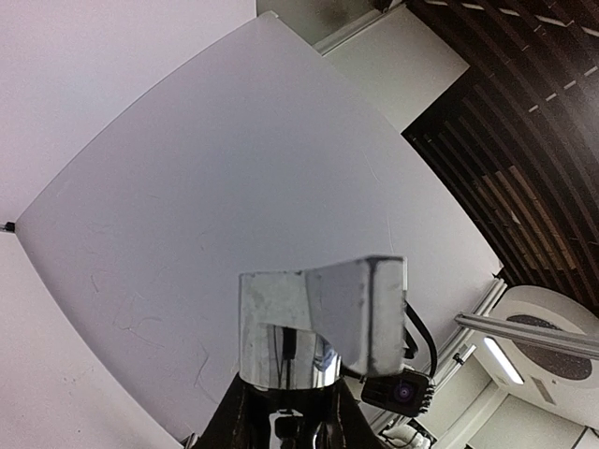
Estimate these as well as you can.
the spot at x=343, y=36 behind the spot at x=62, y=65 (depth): 96.6 cm.
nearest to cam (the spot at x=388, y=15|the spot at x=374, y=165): The spot at x=374, y=165.
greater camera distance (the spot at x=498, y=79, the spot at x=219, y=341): The spot at x=498, y=79.
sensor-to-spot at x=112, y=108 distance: 70.6 cm.
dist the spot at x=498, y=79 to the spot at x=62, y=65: 188.9 cm.
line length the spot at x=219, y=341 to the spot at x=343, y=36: 149.6 cm.
